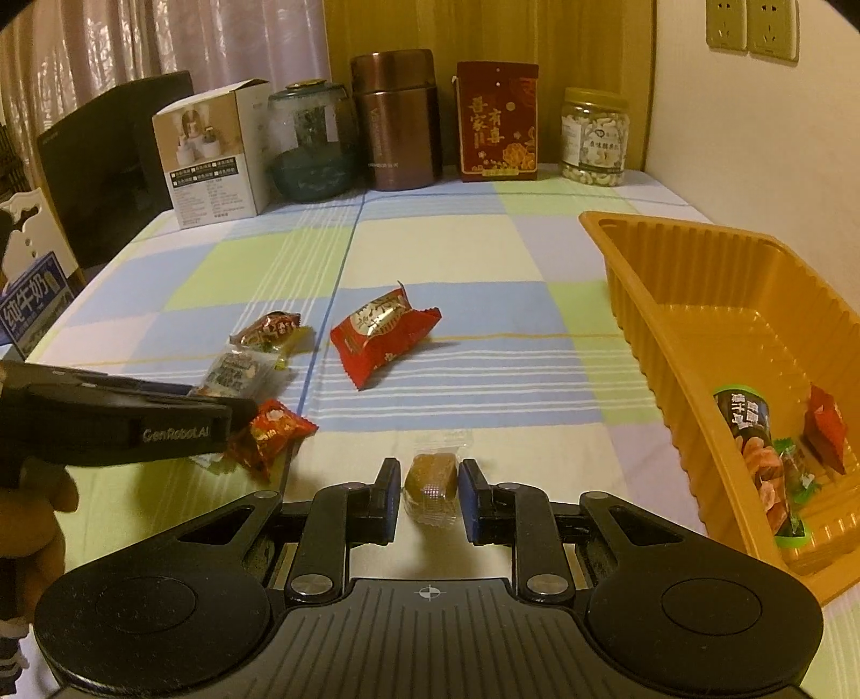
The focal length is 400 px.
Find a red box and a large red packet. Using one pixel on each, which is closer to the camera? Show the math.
Red box: pixel (497, 121), depth ≈ 44.1 cm
Large red packet: pixel (379, 334), depth ≈ 23.7 cm
Comparison: 23.7 < 44.1
Closer to the camera: large red packet
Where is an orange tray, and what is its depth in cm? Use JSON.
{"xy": [672, 280], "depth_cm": 26.6}
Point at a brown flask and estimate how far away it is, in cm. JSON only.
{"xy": [395, 119], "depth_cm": 43.3}
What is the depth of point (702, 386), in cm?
13.3
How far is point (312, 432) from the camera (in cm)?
21.8
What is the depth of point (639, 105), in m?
0.48
